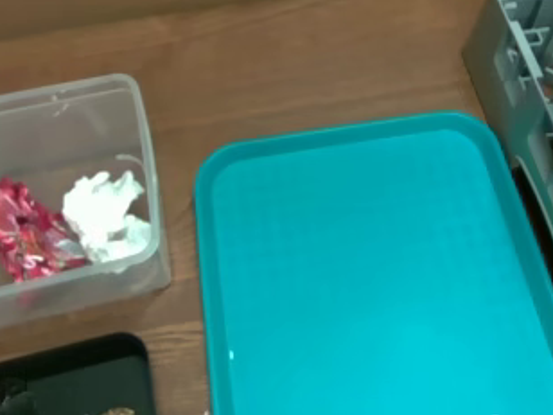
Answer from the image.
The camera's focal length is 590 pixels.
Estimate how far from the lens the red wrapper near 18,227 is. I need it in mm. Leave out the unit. 527
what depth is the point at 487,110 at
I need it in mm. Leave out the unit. 594
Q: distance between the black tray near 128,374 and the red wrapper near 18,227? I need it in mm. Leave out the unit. 162
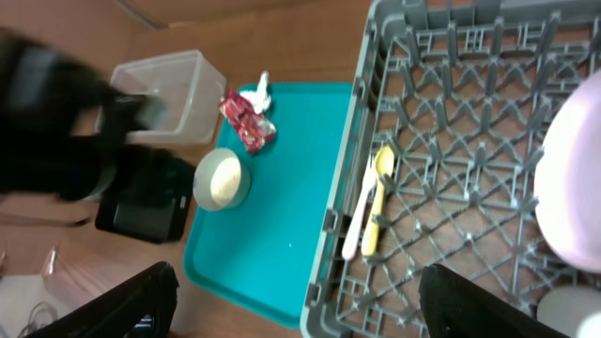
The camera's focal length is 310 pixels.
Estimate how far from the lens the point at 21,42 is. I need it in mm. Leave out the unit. 212
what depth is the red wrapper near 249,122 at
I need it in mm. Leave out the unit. 574
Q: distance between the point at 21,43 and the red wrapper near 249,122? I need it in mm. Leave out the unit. 376
